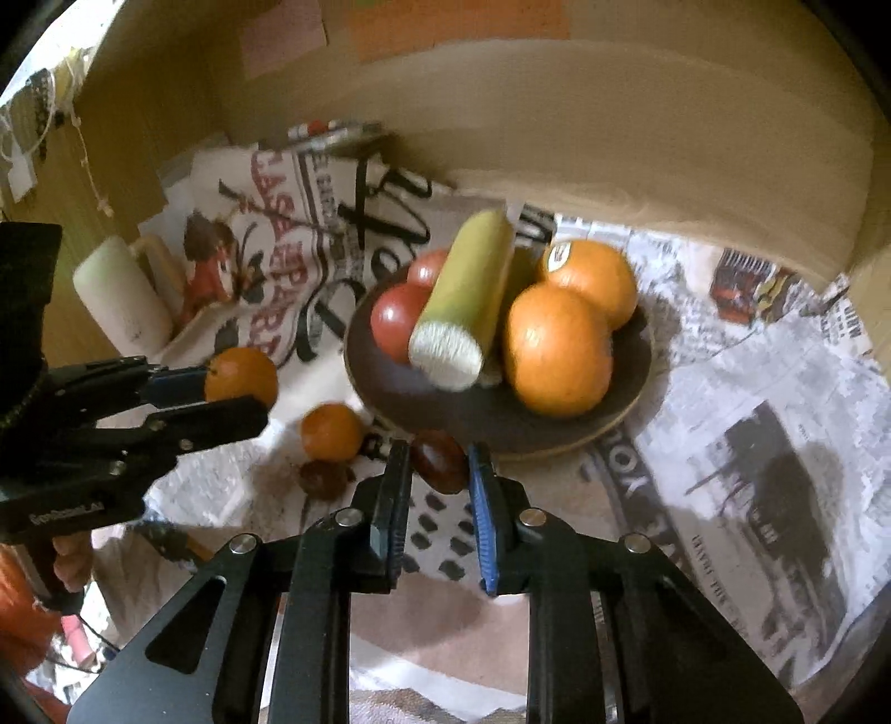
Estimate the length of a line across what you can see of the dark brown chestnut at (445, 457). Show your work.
Physical size ≈ 1.8 cm
Endpoints: (423, 478), (459, 445)
Apparent size = √((459 − 423)² + (478 − 445)²) = 49 px
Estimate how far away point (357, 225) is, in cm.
27.4
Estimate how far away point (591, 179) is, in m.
0.249
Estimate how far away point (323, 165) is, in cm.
23.0
